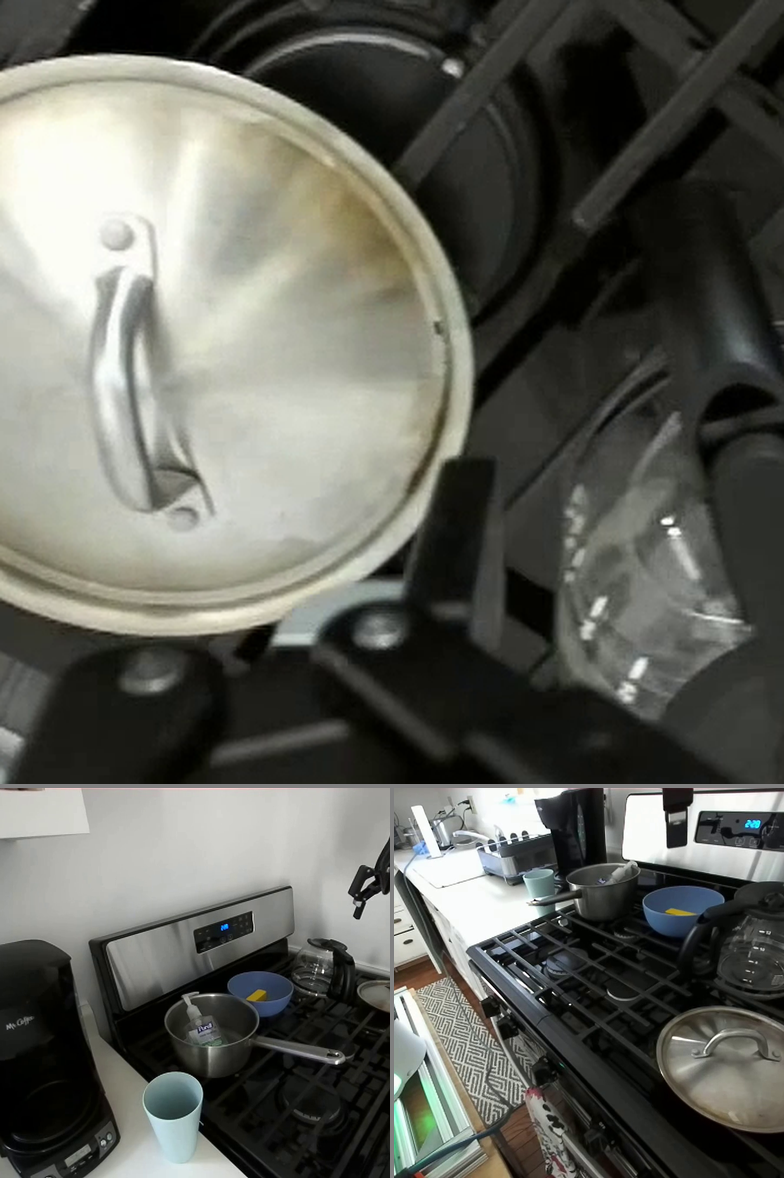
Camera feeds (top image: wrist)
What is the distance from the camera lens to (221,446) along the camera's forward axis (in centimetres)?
41.0

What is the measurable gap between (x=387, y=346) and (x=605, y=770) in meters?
0.32

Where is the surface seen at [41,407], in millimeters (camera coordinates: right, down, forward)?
(-103, 4, 407)

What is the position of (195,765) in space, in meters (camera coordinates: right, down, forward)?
(-0.015, 0.029, 0.105)

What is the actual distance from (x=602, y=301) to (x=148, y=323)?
15.3cm

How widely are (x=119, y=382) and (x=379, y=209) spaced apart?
0.296 ft

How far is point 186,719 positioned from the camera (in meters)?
0.11

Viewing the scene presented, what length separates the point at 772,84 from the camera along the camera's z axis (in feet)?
1.30

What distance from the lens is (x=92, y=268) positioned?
1.268ft

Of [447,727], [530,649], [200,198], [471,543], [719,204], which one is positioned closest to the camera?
[447,727]

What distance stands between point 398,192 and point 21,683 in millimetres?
306

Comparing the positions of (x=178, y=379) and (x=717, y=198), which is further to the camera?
(x=178, y=379)

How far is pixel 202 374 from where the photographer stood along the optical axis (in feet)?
1.31

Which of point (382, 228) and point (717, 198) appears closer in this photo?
point (717, 198)

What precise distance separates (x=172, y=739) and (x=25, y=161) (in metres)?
0.30

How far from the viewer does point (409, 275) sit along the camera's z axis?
0.40 meters

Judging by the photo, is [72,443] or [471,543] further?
[72,443]

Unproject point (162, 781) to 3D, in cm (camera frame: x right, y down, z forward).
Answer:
(-1.7, 2.9, 10.0)

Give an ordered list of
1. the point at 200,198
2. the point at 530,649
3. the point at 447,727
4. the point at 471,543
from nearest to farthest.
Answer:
the point at 447,727, the point at 471,543, the point at 200,198, the point at 530,649

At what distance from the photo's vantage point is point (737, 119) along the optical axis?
380 mm

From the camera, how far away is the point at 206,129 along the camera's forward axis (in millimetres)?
375

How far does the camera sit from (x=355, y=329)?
0.40 metres

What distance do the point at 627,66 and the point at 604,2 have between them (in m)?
0.04
